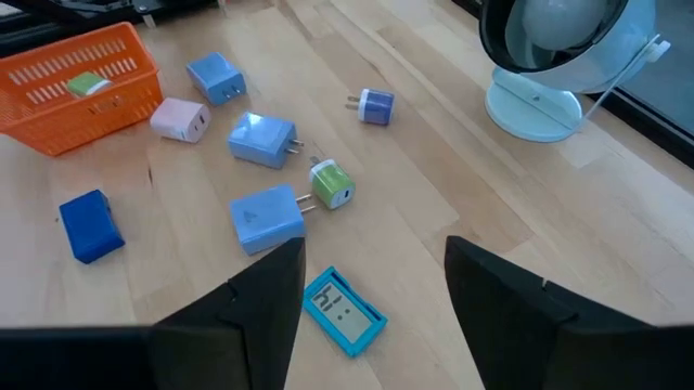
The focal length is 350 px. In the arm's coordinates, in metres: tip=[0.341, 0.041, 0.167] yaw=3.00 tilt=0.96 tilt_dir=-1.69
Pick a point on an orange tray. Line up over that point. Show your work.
Orange tray: at (54, 120)
Spot straight below the gripper: (367, 357)
Error right in the picture ≈ -0.295 m
Error up in the picture ≈ 0.202 m
Picture right, in the arm's axes = (cos(yaw), sin(yaw)) = (cos(3.00), sin(3.00)) = (-0.990, 0.141)
Picture up, in the arm's axes = (-sin(yaw), cos(yaw)) = (-0.141, -0.990)
Move = error right * picture right + error up * picture up = -0.295 * (-0.990, 0.141) + 0.202 * (-0.141, -0.990) = (0.264, -0.242) m
Target = tip + move = (0.341, 0.041) + (0.264, -0.242) = (0.605, -0.201) m
Distance to move = sqrt(0.264^2 + (-0.242)^2) = 0.358 m
Lined up to begin with (within 0.02 m)? 0.358 >= 0.02, so no
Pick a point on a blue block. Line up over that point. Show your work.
Blue block: at (94, 237)
Spot straight below the gripper: (367, 357)
Error right in the picture ≈ -0.229 m
Error up in the picture ≈ 0.092 m
Picture right, in the arm's axes = (cos(yaw), sin(yaw)) = (cos(3.00), sin(3.00)) = (-0.990, 0.141)
Picture up, in the arm's axes = (-sin(yaw), cos(yaw)) = (-0.141, -0.990)
Move = error right * picture right + error up * picture up = -0.229 * (-0.990, 0.141) + 0.092 * (-0.141, -0.990) = (0.214, -0.123) m
Target = tip + move = (0.341, 0.041) + (0.214, -0.123) = (0.555, -0.082) m
Distance to move = sqrt(0.214^2 + (-0.123)^2) = 0.247 m
Lined up to begin with (within 0.02 m)? 0.247 >= 0.02, so no
